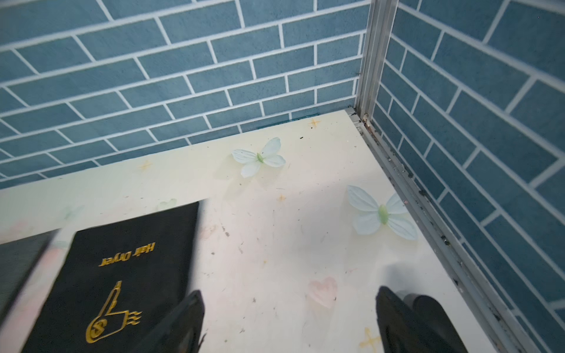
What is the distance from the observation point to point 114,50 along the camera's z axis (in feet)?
1.07

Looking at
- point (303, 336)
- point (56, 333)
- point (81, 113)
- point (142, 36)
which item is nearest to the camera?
point (303, 336)

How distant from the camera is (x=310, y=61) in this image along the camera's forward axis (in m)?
0.39

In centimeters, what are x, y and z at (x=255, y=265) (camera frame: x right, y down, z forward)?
(-4.1, 11.0, 28.2)

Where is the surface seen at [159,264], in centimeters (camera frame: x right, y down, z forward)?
(-17.9, 10.9, 28.3)

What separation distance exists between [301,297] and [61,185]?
1.805 feet

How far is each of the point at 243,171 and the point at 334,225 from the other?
19.7 cm

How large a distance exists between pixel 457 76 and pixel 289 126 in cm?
29.0

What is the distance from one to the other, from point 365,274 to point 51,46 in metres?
0.56

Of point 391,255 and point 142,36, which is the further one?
point 142,36

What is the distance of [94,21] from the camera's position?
0.30 metres

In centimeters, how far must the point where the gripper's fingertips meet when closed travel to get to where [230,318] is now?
19.7

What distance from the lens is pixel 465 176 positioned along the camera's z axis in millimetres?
281

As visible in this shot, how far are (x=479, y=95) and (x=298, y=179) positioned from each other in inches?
10.35

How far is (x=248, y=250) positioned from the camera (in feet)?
0.97

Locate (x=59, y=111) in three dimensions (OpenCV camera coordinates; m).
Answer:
(-0.427, -0.126, 0.375)

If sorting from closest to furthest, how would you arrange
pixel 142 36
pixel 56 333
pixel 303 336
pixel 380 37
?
pixel 303 336, pixel 56 333, pixel 142 36, pixel 380 37

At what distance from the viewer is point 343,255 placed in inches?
10.94

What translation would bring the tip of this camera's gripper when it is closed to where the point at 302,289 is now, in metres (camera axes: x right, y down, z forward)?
(0.022, 0.079, 0.162)

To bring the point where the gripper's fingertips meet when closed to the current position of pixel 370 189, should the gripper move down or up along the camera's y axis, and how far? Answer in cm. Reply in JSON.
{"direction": "up", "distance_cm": 3.9}

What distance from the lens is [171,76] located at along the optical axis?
368 millimetres

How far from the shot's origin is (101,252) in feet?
1.03

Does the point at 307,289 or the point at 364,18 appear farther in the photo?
the point at 364,18

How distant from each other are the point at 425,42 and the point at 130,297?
1.780 ft

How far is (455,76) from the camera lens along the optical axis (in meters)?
0.27

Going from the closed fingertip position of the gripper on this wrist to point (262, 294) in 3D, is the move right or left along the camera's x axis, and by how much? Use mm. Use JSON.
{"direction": "left", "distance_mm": 29}

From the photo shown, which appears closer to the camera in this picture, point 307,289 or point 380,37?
point 307,289
